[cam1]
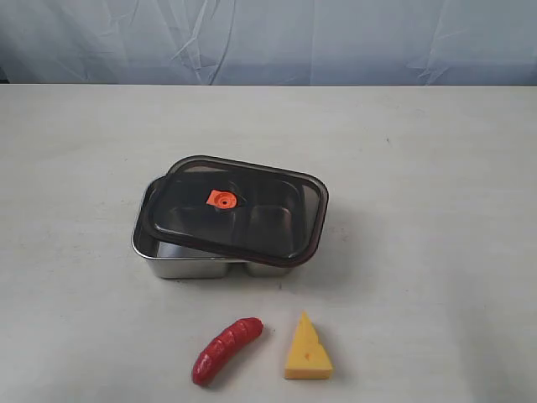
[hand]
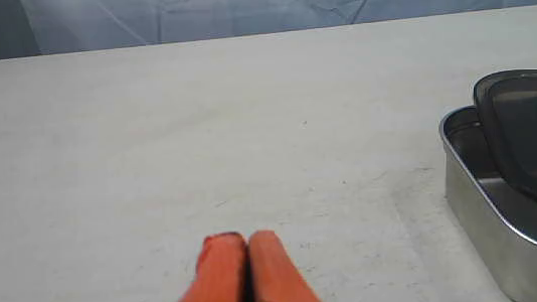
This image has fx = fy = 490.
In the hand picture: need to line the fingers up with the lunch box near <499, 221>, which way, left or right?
right

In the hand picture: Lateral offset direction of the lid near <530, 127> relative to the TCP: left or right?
right

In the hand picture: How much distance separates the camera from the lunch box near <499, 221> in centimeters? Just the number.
27.2

